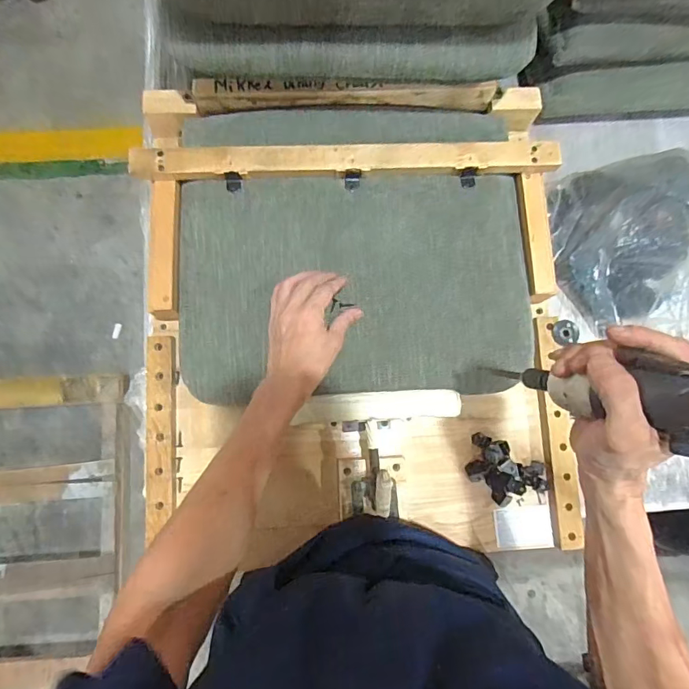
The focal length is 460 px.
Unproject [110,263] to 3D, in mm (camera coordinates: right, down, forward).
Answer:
(-717, -246, 1400)

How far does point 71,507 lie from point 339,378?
3.665 ft

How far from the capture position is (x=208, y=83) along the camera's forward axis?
1.944 feet

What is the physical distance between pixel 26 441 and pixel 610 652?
1466 mm

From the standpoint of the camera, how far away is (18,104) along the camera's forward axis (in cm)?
140.7

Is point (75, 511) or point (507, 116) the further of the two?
point (75, 511)

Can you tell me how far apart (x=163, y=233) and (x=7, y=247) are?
1134 mm

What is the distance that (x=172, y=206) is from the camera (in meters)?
0.57

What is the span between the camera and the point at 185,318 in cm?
55.4

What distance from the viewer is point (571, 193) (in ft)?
2.15

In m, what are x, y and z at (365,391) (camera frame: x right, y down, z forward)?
(0.025, 0.055, 0.537)

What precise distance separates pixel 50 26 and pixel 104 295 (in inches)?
37.89

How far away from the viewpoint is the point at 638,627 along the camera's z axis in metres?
0.32

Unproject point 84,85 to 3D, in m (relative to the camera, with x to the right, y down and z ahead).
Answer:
(-0.791, -0.786, 1.393)

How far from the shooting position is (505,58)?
1.764 ft

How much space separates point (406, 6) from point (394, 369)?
0.38 meters

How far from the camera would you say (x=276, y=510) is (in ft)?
1.90

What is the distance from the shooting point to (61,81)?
139.7 centimetres

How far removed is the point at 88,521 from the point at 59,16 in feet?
5.42

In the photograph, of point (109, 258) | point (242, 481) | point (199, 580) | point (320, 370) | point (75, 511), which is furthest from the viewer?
point (109, 258)

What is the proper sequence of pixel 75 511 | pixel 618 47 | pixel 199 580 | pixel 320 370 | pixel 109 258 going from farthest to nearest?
pixel 109 258, pixel 75 511, pixel 618 47, pixel 320 370, pixel 199 580

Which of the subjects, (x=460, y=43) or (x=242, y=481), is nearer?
(x=242, y=481)
